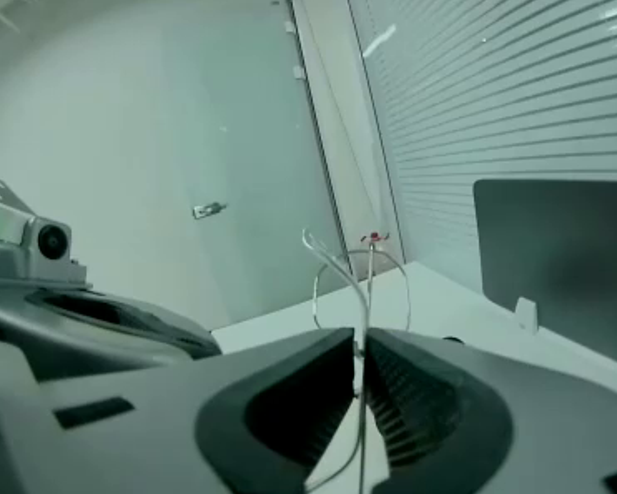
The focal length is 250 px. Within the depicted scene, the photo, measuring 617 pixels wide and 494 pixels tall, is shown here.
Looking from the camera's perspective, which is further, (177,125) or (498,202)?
(177,125)

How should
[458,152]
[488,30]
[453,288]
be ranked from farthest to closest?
[453,288] → [458,152] → [488,30]

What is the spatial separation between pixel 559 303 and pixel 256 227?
151.6 centimetres

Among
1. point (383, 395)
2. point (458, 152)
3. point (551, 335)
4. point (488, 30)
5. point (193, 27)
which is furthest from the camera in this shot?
point (193, 27)

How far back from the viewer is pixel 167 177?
147.9 centimetres

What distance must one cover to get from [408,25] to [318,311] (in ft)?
2.23

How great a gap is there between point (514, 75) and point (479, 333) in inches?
16.12

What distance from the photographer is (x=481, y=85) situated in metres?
0.28

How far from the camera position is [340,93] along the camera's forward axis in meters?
1.66

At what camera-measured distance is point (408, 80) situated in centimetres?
45.3

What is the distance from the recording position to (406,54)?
0.42 meters

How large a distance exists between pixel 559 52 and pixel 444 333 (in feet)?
1.50

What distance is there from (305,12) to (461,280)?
6.774 feet

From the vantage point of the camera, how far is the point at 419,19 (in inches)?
13.41

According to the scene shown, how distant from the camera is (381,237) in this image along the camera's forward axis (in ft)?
6.09

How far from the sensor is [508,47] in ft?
0.68

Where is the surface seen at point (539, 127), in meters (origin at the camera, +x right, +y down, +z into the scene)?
(0.297, -0.150, 0.215)

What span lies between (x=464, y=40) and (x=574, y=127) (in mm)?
235

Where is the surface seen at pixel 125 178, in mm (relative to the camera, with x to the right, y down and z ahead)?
(-1201, -397, 1462)

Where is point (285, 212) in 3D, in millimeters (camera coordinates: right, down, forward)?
(-149, -217, 1582)

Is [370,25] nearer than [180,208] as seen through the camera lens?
Yes

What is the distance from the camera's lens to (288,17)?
4.238ft
